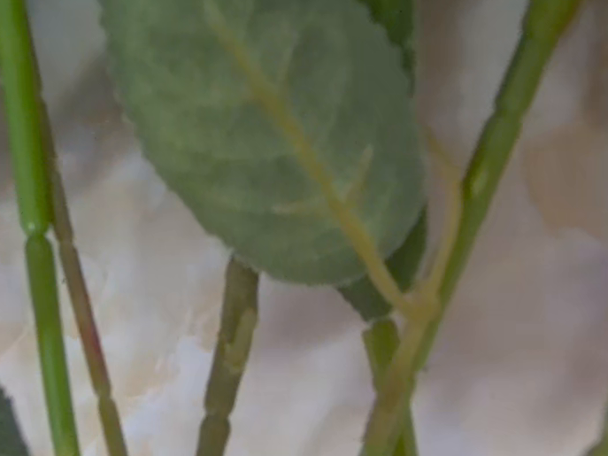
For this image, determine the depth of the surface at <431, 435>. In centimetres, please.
approximately 12.0 centimetres

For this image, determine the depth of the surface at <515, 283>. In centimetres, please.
approximately 11.4 centimetres

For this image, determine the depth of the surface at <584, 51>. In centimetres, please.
approximately 10.9 centimetres

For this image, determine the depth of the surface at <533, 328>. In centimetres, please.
approximately 11.3 centimetres

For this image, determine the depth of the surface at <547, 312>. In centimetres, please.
approximately 11.2 centimetres

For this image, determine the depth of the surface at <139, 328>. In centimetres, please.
approximately 13.9 centimetres

